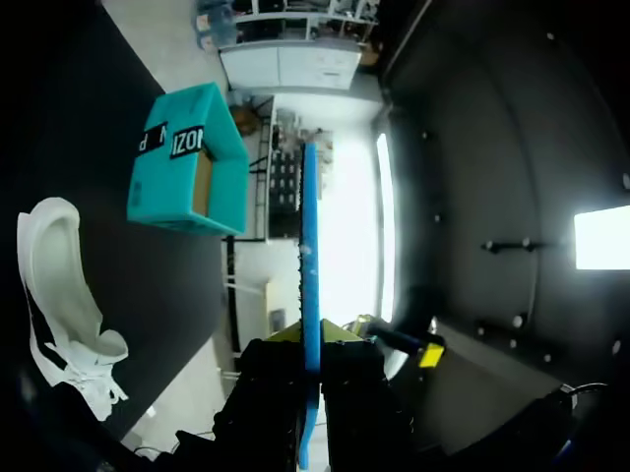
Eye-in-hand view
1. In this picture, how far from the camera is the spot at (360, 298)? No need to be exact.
approx. 319cm
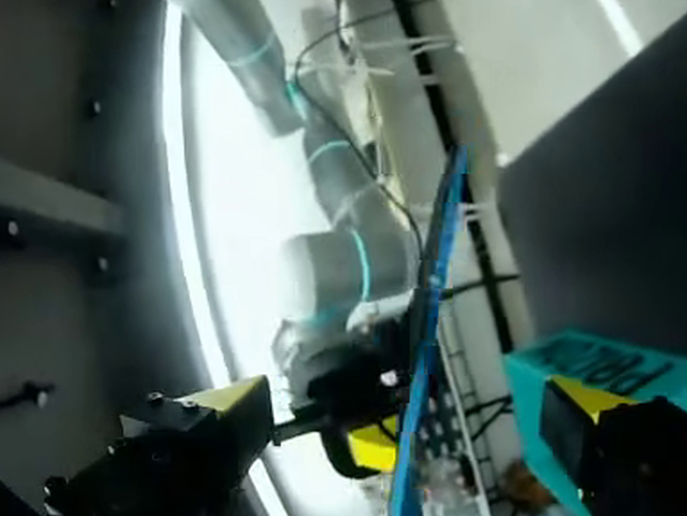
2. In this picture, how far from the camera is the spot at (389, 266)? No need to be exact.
approx. 44cm
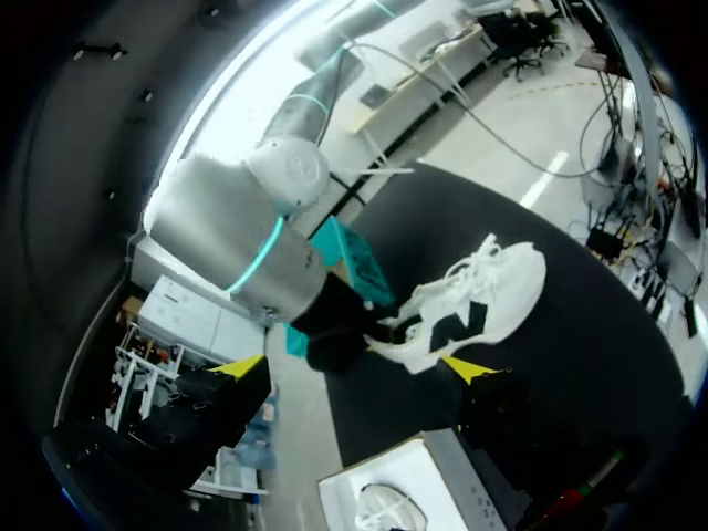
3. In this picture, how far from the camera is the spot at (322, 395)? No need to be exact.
approx. 176cm
